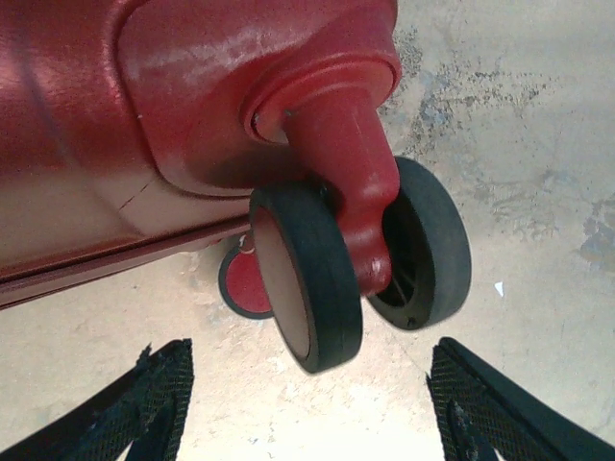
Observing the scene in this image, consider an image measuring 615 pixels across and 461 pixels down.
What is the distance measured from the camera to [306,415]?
0.290 metres

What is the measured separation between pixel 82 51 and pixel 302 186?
0.184 feet

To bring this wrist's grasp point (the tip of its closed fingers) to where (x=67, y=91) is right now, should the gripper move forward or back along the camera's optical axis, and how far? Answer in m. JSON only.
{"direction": "back", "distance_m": 0.025}

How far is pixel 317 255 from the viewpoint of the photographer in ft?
0.299

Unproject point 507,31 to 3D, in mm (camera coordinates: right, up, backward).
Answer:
(219, 221, -410)

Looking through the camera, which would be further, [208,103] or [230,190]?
[230,190]

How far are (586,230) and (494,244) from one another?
11.4 cm

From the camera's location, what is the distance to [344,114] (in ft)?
0.305

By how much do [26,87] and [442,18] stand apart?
0.428m

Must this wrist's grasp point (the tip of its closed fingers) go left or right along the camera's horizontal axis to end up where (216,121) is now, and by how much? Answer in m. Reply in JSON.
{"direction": "left", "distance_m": 0.023}

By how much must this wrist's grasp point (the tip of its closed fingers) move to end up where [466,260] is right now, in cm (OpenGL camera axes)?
(4.3, 2.5, -0.8)

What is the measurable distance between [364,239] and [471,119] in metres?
0.333

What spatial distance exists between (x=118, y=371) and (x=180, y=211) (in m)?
0.196

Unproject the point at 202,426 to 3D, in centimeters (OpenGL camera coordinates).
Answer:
(-7.9, -14.4, -27.3)

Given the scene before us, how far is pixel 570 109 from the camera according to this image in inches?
16.09

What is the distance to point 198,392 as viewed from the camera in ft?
0.909

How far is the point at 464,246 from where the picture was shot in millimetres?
102

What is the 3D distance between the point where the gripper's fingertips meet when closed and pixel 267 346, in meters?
0.209

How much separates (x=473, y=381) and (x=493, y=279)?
310mm

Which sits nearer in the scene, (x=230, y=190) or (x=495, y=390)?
(x=495, y=390)

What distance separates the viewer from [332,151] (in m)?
0.093

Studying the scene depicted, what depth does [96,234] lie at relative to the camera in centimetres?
12.3

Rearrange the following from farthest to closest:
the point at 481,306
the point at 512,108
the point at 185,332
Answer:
the point at 512,108
the point at 481,306
the point at 185,332

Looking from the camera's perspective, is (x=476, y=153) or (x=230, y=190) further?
(x=476, y=153)

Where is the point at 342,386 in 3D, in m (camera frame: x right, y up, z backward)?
(0.027, -0.125, -0.300)

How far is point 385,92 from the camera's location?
0.347 feet

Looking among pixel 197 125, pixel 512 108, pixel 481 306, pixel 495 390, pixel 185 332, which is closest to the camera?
pixel 495 390
